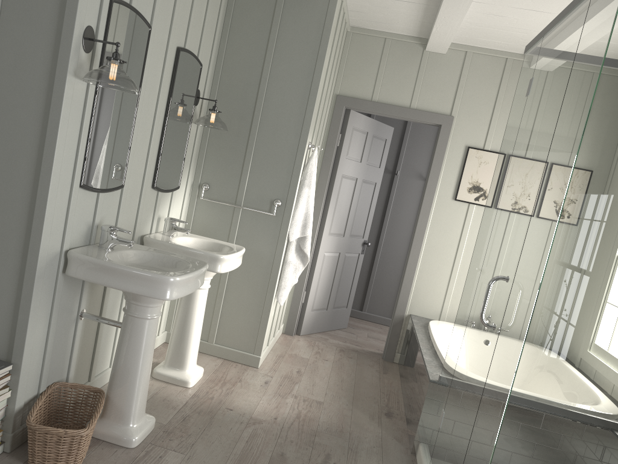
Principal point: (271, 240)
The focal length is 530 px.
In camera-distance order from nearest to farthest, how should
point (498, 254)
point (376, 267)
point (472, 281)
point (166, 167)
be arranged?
point (498, 254) → point (472, 281) → point (166, 167) → point (376, 267)

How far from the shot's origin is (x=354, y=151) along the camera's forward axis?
4.90 metres

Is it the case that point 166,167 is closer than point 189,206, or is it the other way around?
point 166,167

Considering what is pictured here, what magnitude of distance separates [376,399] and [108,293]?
2.06 meters

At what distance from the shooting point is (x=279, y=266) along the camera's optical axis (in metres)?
3.84

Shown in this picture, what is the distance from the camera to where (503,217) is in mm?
2475

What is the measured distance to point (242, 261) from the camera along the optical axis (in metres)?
3.90

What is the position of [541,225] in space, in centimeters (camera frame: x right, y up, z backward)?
(97, 5, -192)

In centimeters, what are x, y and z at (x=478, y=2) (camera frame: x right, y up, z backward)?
(136, 156, -349)

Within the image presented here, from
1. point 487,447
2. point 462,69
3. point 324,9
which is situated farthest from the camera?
point 462,69

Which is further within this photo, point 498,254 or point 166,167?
point 166,167

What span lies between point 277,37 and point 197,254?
168 centimetres

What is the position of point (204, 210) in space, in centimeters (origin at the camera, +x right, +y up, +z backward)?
(-49, 22, -392)

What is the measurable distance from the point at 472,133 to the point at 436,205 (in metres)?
0.66

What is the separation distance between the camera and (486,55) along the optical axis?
441 cm

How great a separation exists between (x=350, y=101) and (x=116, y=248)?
2.73 m

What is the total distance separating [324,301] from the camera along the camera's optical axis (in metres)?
5.13

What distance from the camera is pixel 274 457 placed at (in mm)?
2765

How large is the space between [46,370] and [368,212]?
3620 millimetres

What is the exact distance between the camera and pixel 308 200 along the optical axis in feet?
12.7

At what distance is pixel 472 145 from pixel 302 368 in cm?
233

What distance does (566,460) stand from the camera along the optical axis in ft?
5.96

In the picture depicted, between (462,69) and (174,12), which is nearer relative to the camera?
(174,12)
